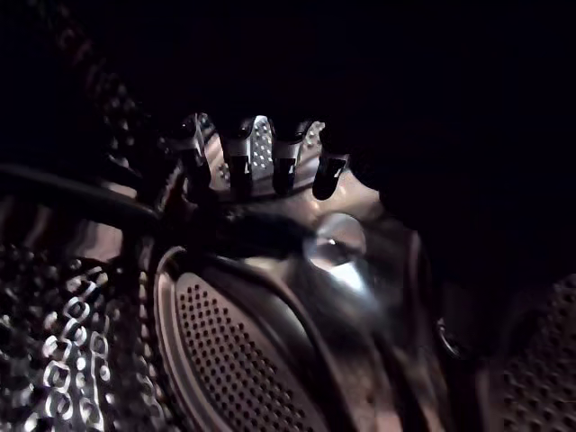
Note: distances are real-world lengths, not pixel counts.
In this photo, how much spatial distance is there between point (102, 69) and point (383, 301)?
0.746ft

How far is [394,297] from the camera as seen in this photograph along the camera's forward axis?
215mm

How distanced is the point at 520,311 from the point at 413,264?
3.16 inches

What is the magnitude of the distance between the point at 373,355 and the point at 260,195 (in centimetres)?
14.8

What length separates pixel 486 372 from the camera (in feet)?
0.629

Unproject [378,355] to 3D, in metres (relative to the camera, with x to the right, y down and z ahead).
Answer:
(0.063, 0.097, 0.205)

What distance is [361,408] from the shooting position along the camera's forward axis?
0.633 feet

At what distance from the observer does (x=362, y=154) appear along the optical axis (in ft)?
0.322

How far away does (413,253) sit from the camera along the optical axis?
21.5cm

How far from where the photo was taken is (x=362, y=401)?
0.194 m

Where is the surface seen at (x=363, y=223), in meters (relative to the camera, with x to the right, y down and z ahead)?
(0.057, -0.001, 0.228)

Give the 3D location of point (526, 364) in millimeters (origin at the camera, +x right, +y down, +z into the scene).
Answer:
(159, 95, 186)

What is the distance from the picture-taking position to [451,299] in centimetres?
18.4

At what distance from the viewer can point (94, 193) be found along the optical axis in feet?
0.505

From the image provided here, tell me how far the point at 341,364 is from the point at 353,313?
1.51 inches

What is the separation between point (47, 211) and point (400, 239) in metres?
0.228

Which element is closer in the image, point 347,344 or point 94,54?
point 94,54

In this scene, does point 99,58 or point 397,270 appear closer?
point 99,58

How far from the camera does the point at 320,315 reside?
8.48 inches

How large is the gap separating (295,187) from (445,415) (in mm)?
190

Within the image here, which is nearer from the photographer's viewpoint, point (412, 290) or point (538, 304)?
point (538, 304)
